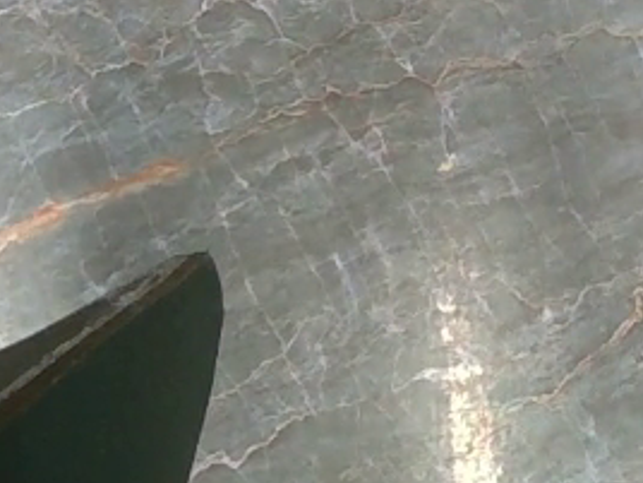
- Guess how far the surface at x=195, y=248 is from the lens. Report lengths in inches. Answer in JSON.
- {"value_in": 12.3}
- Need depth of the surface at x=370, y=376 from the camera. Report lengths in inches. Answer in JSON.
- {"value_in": 12.7}
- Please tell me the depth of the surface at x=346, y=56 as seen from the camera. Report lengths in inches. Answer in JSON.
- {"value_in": 12.6}
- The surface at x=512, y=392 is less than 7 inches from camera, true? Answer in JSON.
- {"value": false}
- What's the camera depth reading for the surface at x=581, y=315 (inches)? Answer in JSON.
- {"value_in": 13.2}
